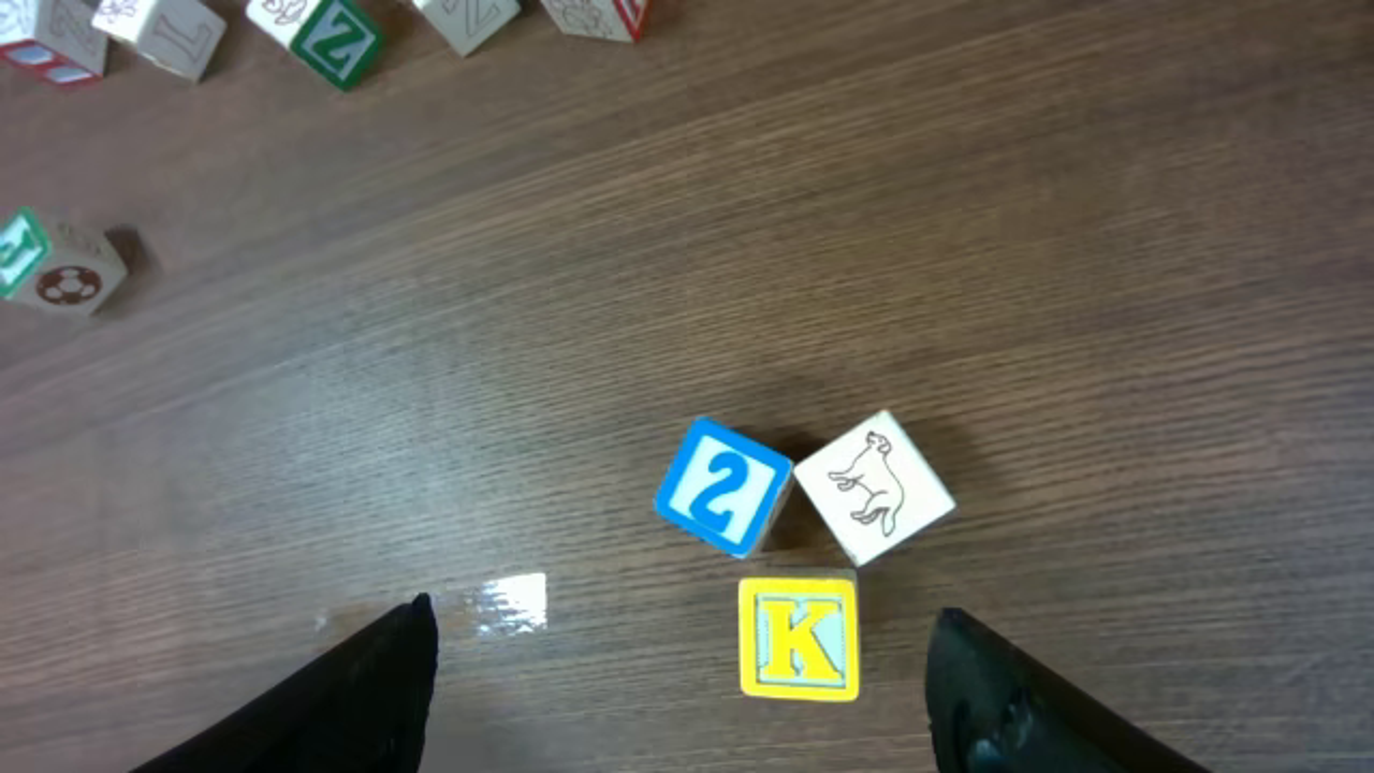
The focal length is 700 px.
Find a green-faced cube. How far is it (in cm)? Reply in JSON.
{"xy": [65, 271], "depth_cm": 28.0}
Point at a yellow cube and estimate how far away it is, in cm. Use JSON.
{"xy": [799, 610], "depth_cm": 17.2}
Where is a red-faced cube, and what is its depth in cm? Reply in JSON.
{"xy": [50, 41], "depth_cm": 30.5}
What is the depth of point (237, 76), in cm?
30.2
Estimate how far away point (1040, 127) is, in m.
0.210
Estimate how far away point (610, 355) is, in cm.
23.3
